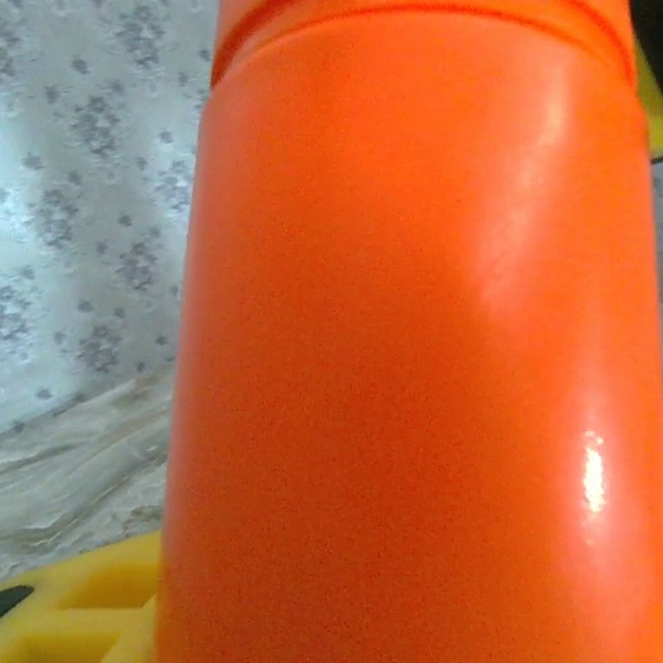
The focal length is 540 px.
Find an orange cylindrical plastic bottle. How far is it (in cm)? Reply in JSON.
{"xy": [419, 473], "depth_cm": 4.6}
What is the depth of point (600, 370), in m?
0.05
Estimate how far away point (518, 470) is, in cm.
4.6
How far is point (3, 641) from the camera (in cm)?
5.4
